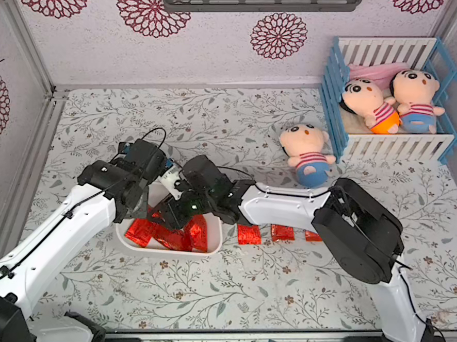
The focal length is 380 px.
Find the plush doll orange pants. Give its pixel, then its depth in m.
(364, 97), 1.028 m
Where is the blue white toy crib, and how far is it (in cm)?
(384, 99), 104.7 cm
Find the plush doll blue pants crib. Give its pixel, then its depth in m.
(416, 90), 1.017 m
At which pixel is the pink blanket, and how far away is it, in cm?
(384, 74), 112.2 cm
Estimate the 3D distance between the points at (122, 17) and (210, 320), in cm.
80.9
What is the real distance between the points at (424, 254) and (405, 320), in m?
0.347
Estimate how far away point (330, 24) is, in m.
1.124
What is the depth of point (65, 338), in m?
0.579
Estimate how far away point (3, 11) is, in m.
1.026
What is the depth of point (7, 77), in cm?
105.4
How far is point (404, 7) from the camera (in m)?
1.085
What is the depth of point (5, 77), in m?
1.049
